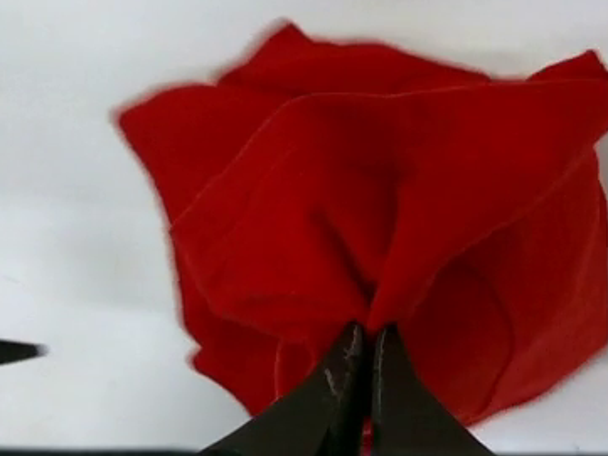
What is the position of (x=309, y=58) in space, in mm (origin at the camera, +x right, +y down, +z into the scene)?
(4, -108, 428)

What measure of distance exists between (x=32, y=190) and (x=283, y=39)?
0.913 feet

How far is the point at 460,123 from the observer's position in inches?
6.64

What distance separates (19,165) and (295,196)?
1.704 ft

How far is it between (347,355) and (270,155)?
0.207ft

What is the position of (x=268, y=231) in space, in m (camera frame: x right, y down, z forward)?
(-0.008, 0.001, 0.158)

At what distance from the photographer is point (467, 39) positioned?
396 mm

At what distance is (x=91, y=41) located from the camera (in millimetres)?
565

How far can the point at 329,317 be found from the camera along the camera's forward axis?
0.146 meters

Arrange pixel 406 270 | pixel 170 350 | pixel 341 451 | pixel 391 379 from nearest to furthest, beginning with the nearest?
pixel 341 451 → pixel 391 379 → pixel 406 270 → pixel 170 350

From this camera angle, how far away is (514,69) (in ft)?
1.249

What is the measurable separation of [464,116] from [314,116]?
0.040 m

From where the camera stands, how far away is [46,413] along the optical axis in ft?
1.973

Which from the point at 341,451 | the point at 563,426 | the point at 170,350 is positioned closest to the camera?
the point at 341,451

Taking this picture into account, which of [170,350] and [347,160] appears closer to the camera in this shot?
[347,160]

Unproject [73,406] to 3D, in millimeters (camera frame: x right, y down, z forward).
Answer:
(-193, 151, 584)

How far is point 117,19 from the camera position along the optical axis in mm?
550

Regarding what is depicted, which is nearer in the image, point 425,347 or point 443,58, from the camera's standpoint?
point 425,347

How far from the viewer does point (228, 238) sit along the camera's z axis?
0.165 m

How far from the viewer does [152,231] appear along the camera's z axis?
0.533 m

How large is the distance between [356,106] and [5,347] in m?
0.270

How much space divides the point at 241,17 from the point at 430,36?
0.147m
